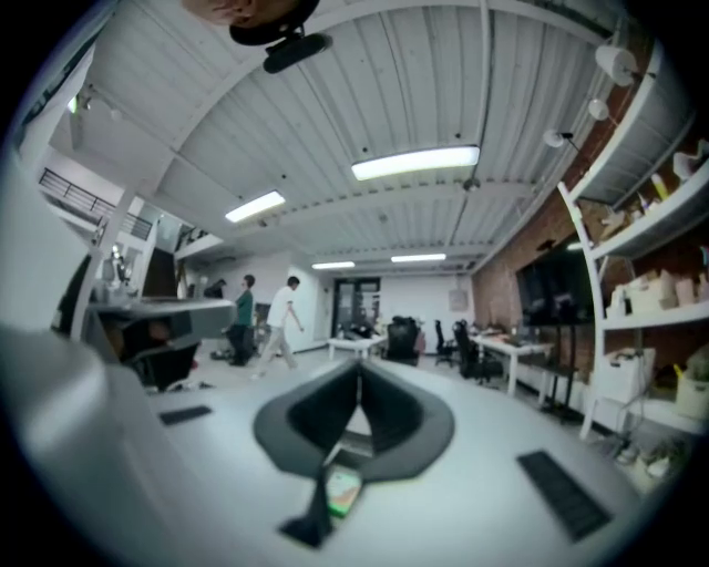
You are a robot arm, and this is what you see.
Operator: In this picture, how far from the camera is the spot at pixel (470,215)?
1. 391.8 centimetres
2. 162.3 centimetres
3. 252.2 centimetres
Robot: 3
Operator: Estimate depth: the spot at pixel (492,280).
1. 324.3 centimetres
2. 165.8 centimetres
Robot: 1
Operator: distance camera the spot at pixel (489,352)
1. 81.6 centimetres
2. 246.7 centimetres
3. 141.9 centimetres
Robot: 2
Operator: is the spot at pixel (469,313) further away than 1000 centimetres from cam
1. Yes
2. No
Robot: 2
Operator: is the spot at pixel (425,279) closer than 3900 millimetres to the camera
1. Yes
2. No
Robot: 2
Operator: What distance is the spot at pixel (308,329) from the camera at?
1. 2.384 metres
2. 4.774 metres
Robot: 2
